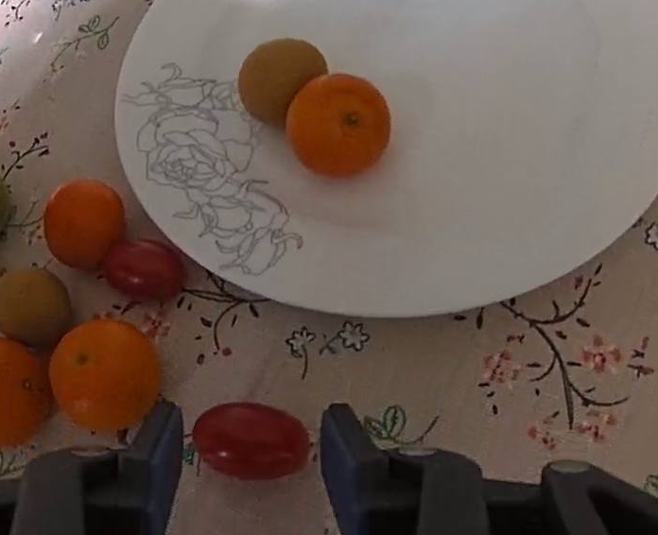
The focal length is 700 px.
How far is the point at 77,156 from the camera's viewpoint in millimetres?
256

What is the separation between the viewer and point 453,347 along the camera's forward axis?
0.645 ft

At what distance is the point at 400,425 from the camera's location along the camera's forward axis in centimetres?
18.8

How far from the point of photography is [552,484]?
3.37 inches

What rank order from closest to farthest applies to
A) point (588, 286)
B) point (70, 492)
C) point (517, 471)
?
point (70, 492) < point (517, 471) < point (588, 286)

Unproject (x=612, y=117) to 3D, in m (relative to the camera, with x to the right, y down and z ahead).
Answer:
(0.091, -0.047, 0.208)

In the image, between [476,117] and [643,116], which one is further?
[476,117]

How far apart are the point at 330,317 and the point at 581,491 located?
5.07 inches

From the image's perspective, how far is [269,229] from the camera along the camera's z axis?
0.21 meters

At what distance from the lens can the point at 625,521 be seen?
0.08 m

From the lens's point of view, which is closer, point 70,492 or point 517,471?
point 70,492

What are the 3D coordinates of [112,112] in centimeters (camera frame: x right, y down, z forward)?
(-8.4, -6.1, 26.3)

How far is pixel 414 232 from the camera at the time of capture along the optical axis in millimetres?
205

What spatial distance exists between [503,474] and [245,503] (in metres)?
0.07

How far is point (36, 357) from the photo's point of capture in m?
0.20

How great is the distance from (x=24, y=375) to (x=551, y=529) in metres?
0.16

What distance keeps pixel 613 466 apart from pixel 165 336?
13.7 centimetres

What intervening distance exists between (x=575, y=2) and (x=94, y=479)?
227 mm

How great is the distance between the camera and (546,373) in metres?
0.19

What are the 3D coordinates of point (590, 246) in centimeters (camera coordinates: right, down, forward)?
(7.2, -0.6, 18.6)

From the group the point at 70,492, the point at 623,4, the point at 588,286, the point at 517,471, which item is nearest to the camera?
the point at 70,492

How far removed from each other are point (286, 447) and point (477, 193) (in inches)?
3.71

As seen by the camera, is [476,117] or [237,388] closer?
[237,388]
